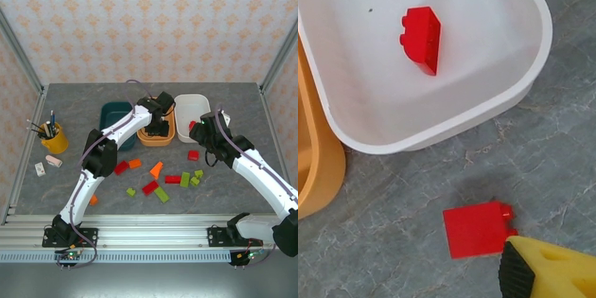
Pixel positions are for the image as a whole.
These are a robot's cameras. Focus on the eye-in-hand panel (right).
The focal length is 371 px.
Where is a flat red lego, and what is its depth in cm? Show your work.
Position in the image: (478, 229)
Edge pixels: (447, 236), (510, 224)
Apparent size = √((510 − 447)² + (236 − 224)²) = 64 px
Real size ≈ 4.2 cm
Distance from the camera = focal length × real size ÷ apparent size = 371 × 4.2 ÷ 64 = 24.3 cm
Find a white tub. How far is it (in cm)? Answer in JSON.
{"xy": [517, 84], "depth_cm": 22.0}
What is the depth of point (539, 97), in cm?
27.5
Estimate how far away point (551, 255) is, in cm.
7.8
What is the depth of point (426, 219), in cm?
28.5
